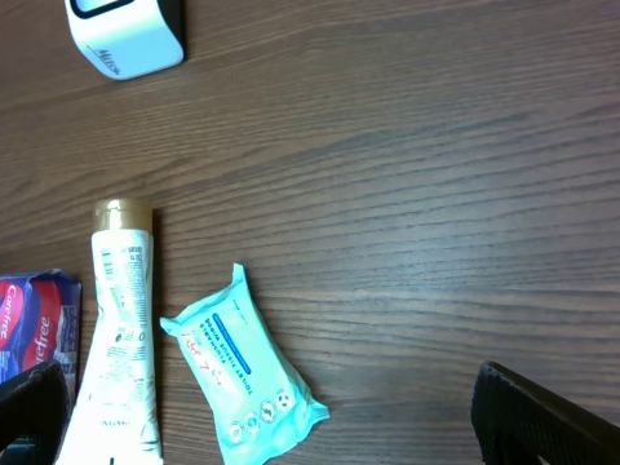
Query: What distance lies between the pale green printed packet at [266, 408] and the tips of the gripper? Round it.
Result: 20 centimetres
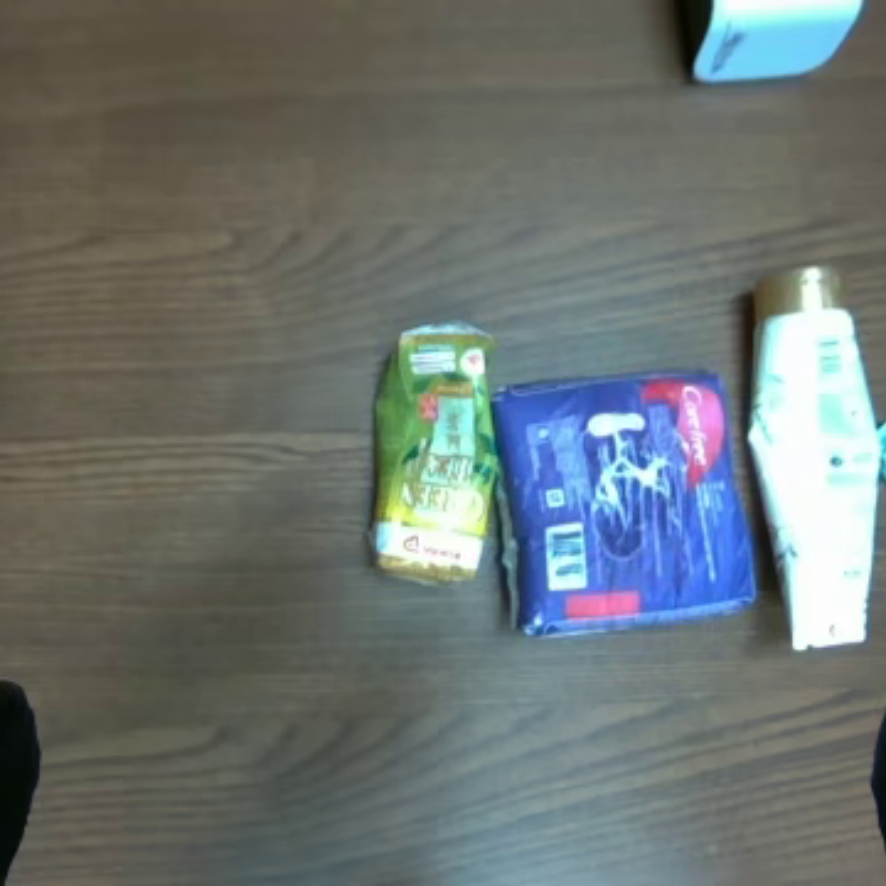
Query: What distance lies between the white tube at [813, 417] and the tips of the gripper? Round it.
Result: 41 centimetres
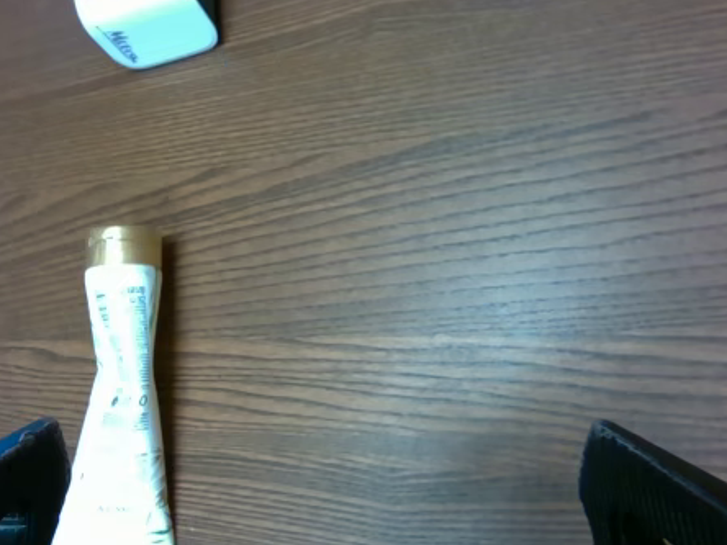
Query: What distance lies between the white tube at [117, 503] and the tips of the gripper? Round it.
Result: 27 centimetres
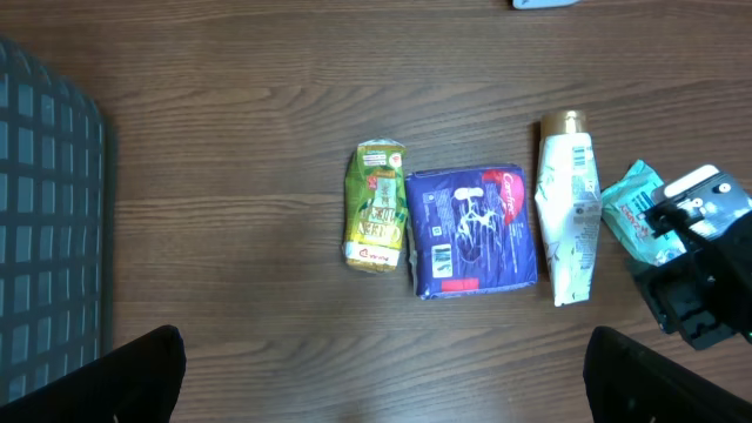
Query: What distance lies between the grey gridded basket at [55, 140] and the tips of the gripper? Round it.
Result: 35 centimetres
